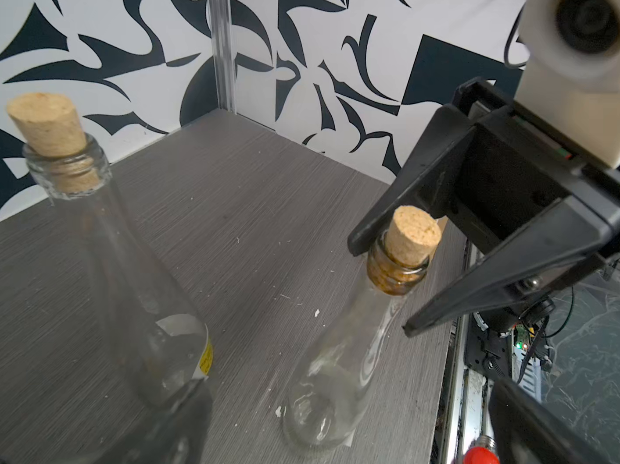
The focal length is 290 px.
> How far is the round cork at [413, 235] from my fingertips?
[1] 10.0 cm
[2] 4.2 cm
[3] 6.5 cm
[3] 6.5 cm
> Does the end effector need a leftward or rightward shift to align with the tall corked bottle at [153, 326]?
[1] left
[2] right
[1] left
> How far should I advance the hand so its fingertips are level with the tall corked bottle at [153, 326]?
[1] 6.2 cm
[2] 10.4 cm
[2] 10.4 cm
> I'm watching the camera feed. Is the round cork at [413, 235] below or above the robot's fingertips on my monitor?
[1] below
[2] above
[2] above
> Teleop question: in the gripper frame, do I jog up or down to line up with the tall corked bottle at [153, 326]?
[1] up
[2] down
[2] down
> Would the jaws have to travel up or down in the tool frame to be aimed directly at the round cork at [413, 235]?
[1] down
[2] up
[2] up
